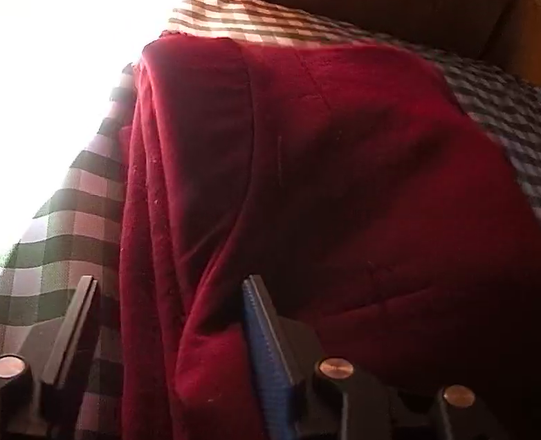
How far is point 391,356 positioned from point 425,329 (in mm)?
21

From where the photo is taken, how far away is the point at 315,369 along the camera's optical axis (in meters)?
0.085

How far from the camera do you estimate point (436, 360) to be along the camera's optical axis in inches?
6.29

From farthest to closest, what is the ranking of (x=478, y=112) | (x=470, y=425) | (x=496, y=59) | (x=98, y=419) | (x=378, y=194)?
(x=496, y=59)
(x=478, y=112)
(x=378, y=194)
(x=98, y=419)
(x=470, y=425)

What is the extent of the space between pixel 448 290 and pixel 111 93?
0.839 feet

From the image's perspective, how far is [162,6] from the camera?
0.407m

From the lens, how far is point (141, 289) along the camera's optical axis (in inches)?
7.00

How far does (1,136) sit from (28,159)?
0.100 feet

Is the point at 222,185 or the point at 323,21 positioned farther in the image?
the point at 323,21

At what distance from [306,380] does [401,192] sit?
15.4 centimetres

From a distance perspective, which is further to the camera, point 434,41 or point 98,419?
point 434,41

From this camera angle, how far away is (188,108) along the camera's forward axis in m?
0.216

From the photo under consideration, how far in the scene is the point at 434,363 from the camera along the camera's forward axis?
15.8 cm

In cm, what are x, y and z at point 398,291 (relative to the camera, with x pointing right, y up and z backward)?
(5.6, -3.1, -17.7)

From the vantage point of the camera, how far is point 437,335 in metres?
0.166

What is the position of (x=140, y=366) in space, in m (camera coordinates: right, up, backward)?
(-0.049, -0.060, -0.158)

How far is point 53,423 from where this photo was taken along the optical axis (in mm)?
64

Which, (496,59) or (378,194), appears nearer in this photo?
(378,194)

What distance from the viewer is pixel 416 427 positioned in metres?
0.077

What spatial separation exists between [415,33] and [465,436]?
66.2 cm

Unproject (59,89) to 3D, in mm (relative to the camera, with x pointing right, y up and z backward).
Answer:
(-152, 95, -273)

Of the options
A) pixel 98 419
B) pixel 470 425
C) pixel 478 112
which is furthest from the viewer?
pixel 478 112

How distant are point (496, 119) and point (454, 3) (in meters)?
0.227
